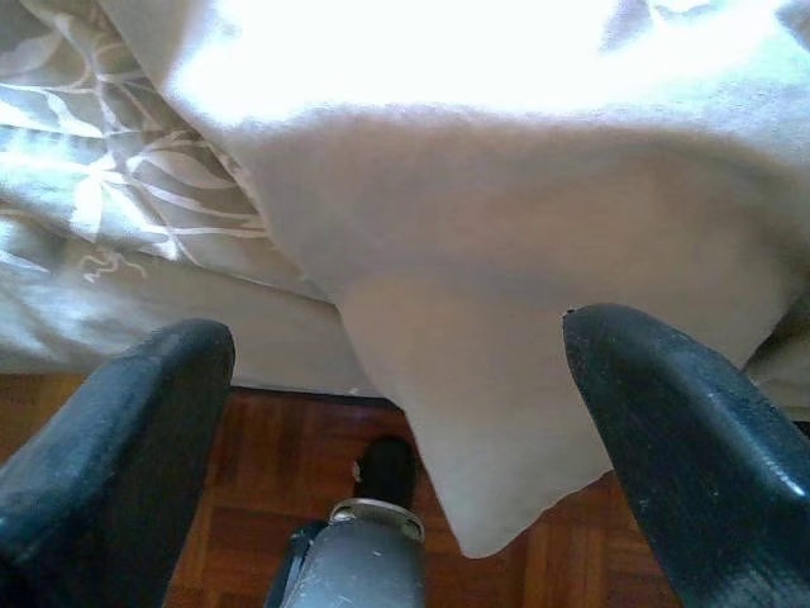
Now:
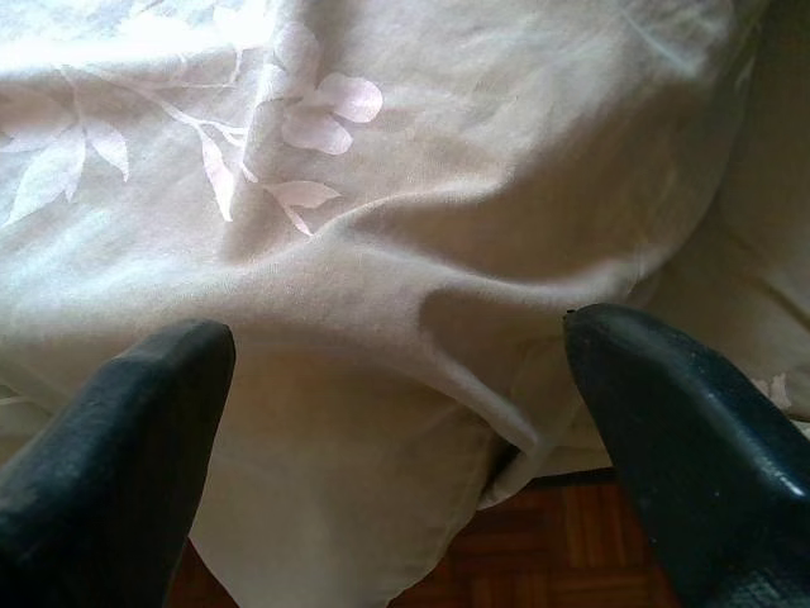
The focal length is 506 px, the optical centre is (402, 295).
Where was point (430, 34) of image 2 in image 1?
out of view
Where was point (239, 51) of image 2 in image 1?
out of view
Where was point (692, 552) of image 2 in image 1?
on the gripper
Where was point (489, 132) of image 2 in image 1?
out of view
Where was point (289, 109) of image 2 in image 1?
out of view
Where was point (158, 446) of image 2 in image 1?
on the gripper
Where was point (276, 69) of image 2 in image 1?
out of view
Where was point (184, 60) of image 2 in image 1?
out of view
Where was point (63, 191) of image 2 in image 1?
out of view
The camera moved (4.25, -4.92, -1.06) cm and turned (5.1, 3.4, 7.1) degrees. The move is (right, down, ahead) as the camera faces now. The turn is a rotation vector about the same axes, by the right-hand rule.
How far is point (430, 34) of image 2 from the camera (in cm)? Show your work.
Match in image 1: out of view, so can't triangulate
Depth by eye ≈ 14.4 cm
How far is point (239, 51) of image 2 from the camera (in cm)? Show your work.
Match in image 1: out of view, so can't triangulate
Depth by eye ≈ 14.7 cm
